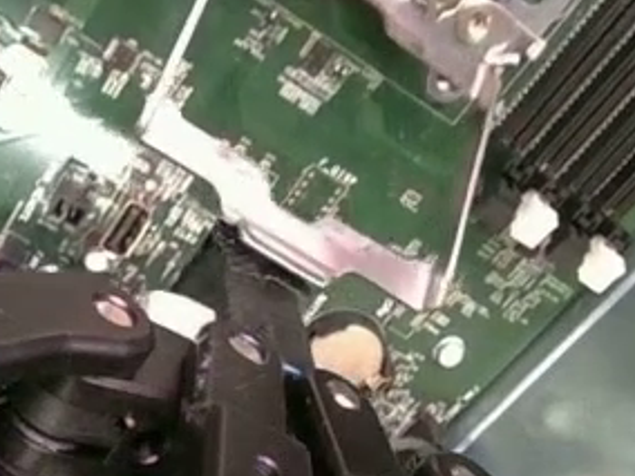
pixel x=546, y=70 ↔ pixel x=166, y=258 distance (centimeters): 9.1
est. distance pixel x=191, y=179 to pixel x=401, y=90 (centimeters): 4.9
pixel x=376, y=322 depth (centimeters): 22.2
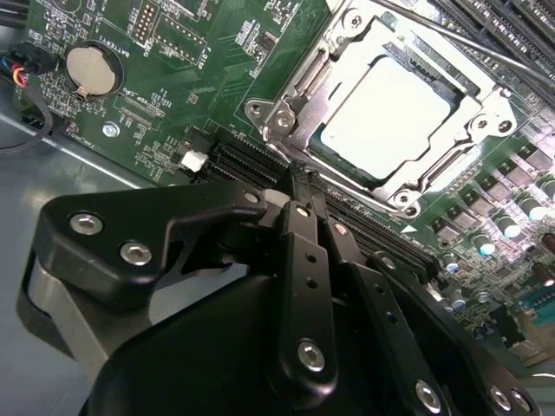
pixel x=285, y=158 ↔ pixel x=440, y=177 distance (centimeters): 7.2
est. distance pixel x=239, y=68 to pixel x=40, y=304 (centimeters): 11.1
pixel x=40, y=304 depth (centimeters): 7.3
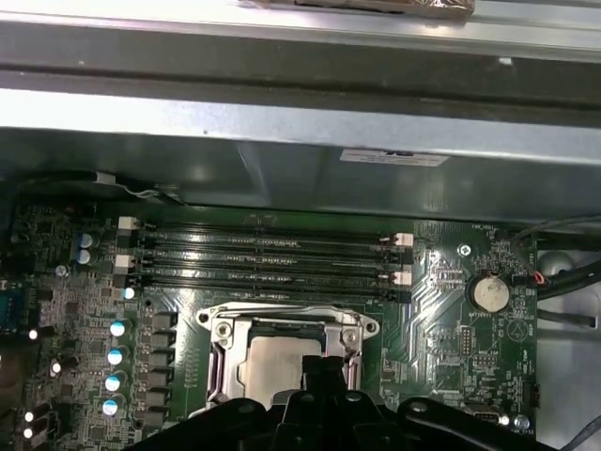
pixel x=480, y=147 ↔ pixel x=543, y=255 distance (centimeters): 20.7
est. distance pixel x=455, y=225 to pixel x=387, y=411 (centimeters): 13.5
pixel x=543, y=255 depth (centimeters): 23.2
